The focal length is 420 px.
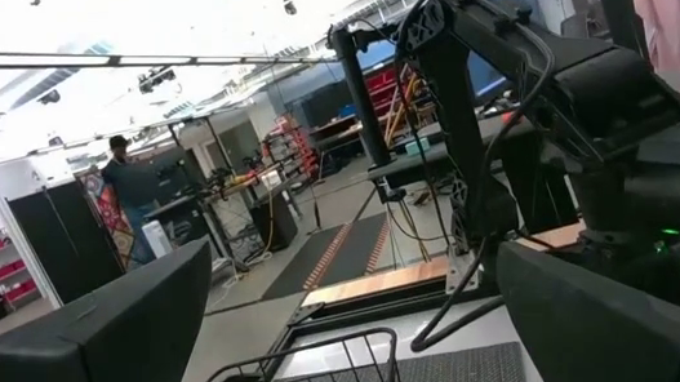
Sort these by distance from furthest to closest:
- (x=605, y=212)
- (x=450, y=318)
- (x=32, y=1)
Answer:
(x=32, y=1)
(x=450, y=318)
(x=605, y=212)

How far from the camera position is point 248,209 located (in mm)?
4405

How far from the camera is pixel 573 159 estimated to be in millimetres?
327

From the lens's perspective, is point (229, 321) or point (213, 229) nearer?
point (229, 321)

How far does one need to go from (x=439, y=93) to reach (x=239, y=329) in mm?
2787

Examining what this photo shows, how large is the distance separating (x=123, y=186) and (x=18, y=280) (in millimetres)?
1601

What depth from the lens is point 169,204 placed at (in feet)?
13.381

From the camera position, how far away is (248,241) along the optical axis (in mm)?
4377

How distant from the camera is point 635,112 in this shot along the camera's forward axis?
0.990 feet

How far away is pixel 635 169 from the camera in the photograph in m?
0.295

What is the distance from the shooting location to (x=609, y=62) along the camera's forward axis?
1.018ft

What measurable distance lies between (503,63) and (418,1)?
5.62 inches

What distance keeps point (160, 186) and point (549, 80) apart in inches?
166.20

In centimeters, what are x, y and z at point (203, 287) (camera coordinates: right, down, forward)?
(-3.3, 2.3, 9.8)

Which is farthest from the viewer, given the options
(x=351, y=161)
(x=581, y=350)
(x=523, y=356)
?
(x=351, y=161)

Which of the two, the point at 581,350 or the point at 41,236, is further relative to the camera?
the point at 41,236

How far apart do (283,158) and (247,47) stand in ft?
4.494

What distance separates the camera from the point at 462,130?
0.556 m

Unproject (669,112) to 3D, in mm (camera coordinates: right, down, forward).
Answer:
(230, -55, 302)

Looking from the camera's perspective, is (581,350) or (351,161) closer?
(581,350)

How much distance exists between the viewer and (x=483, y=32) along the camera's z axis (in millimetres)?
394

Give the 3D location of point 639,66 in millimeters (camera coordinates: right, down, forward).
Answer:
(213, -89, 305)

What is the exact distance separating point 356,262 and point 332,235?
3.095 ft
